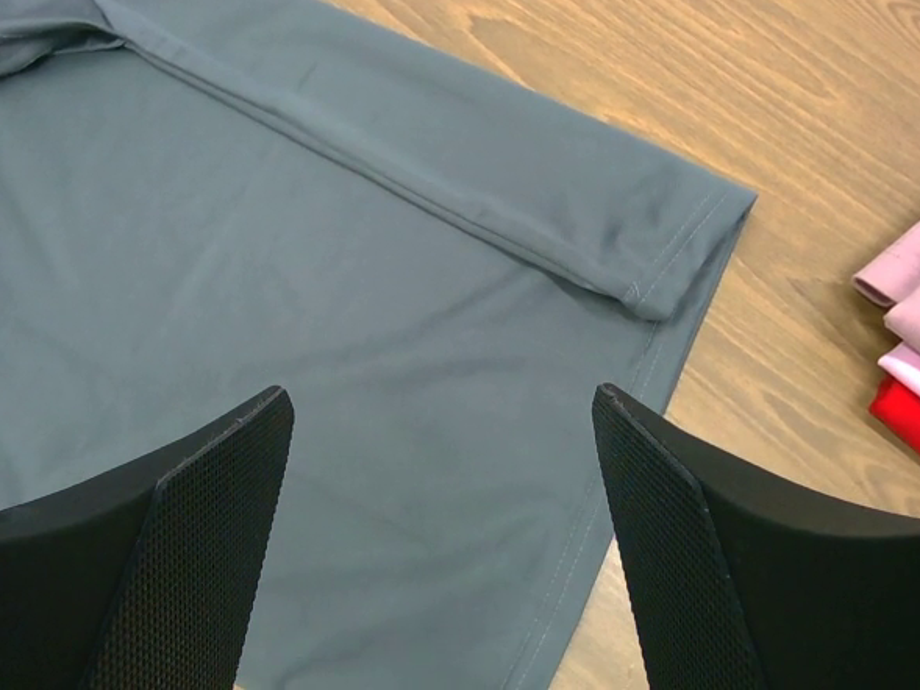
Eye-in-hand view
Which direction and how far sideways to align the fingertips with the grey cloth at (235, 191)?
left 0.123m
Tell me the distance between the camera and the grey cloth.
0.350m
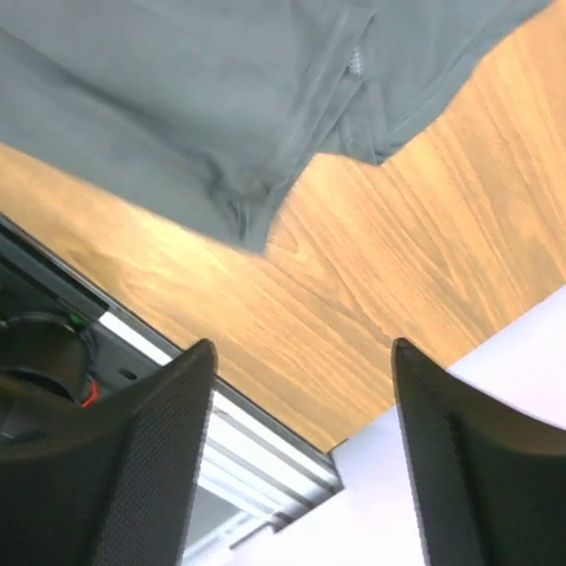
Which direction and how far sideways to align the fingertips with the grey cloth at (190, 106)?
left 0.068m
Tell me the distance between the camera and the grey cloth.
0.268m
